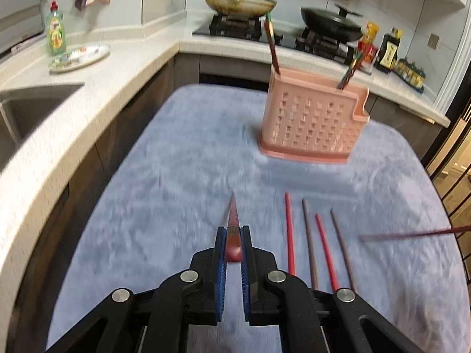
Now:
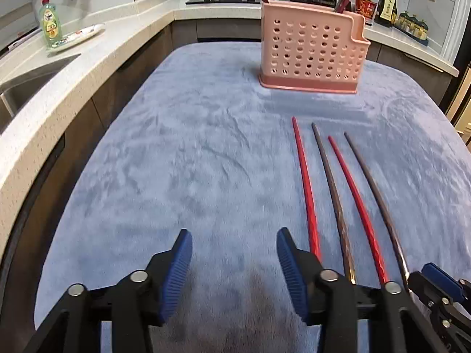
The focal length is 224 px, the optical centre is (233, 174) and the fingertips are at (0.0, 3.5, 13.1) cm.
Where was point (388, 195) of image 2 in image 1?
[360, 271]
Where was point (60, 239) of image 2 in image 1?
[71, 290]
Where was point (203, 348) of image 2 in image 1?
out of view
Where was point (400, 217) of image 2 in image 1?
[367, 290]
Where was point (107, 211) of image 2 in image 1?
[116, 272]
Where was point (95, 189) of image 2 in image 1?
[102, 248]
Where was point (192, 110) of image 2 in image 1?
[194, 175]
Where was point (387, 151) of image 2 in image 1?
[367, 228]
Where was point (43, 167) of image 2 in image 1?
[49, 217]
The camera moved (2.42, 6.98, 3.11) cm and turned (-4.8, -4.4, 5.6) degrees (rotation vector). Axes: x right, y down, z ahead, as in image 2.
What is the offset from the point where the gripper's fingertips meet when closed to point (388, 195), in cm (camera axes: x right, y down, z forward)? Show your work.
Match in image 1: (360, 271)
Lens distortion: too large to triangulate
Estimated depth ≈ 21.6 cm
Right of the camera ≈ 18.3 cm
Down from the camera ≈ 2.4 cm
From the fingertips = (right, down, depth) - fingertips = (18.3, 2.4, 21.6) - (0.0, 3.5, 13.1) = (18.3, -1.1, 8.5) cm
Would the fingertips close on that exact spot? no
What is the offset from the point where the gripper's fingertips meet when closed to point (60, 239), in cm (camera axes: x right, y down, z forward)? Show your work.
Match in image 1: (71, 290)
Lens distortion: noticeable, but triangulation still works here
With the camera's turn undone = (71, 290) rotated by (4.8, 4.4, -5.6) degrees = (111, 275)
Shift in x = 111 - 60 = 51 px
Pixels from centre = 111 - 233 = -122 px
Depth = (focal length * move right - pixels from centre * move ahead) / shift = (224 * 2.42 - (-122) * 3.11) / 51 = (542.08 - (-379.42)) / 51 = 921.5 / 51 = 18.1 cm
Right of the camera ≈ -18.5 cm
Down from the camera ≈ 7.0 cm
From the fingertips = (right, down, depth) - fingertips = (-18.5, 7.0, 18.1) - (0.0, 3.5, 13.1) = (-18.5, 3.5, 5.0) cm
Would the fingertips close on that exact spot? no
